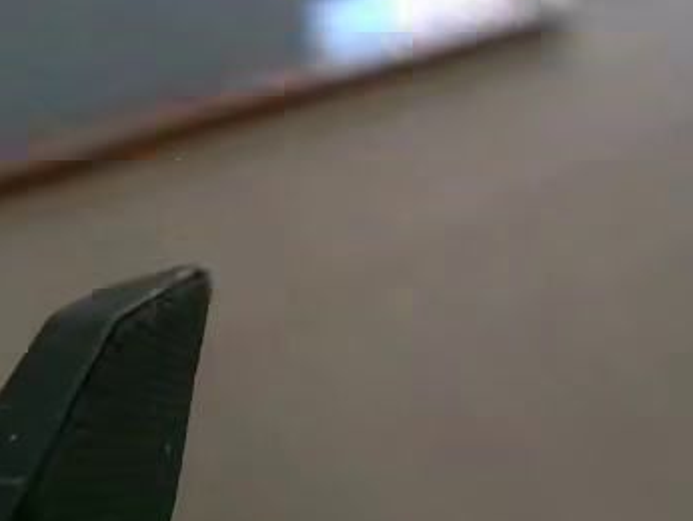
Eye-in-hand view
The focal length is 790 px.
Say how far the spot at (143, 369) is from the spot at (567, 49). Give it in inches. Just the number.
10.8
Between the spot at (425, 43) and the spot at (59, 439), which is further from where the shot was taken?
spot at (425, 43)
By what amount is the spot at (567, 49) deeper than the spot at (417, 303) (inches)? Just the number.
3.3
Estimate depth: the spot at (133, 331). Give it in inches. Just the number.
3.1
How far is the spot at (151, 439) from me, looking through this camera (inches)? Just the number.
3.2
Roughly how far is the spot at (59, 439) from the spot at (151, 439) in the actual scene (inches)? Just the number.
0.6
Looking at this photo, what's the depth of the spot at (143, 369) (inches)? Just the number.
3.1
